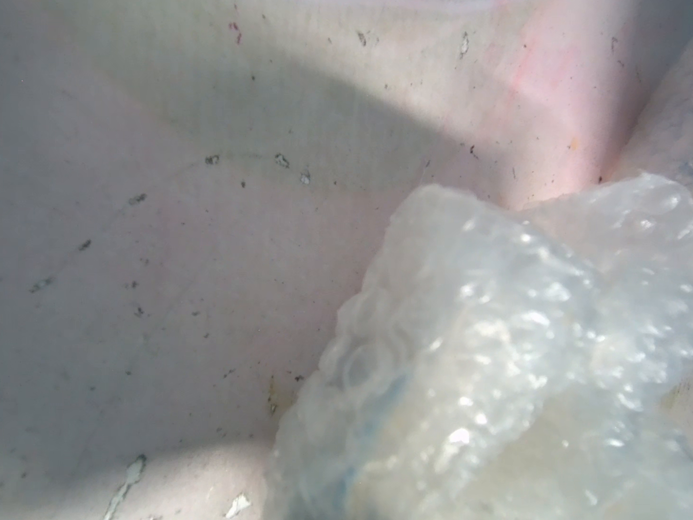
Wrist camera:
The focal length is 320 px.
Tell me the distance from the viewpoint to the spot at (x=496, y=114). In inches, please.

about 5.7 in

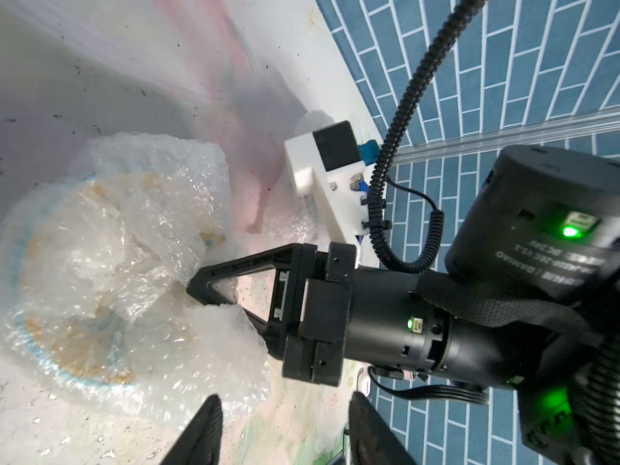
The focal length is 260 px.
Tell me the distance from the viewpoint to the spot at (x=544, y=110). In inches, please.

about 25.3 in

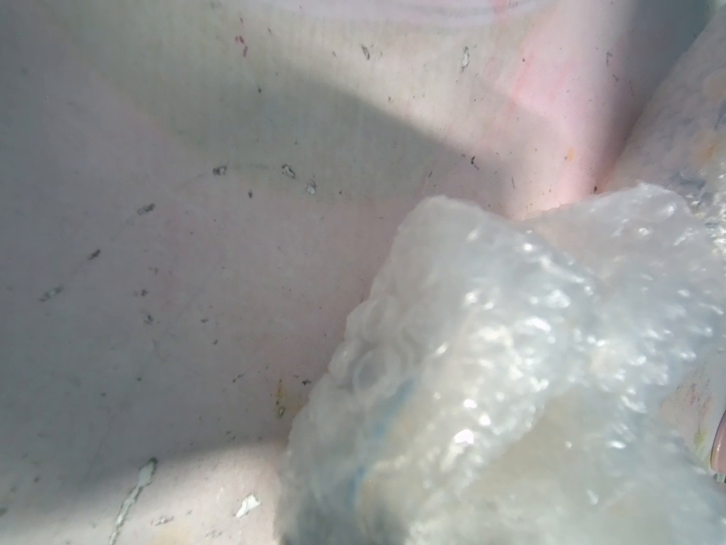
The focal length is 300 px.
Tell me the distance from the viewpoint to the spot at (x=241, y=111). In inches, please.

about 3.5 in

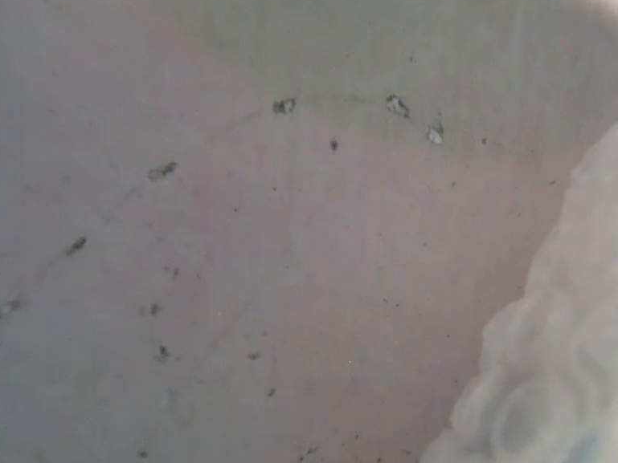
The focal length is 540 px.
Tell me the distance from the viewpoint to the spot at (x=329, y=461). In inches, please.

about 4.2 in

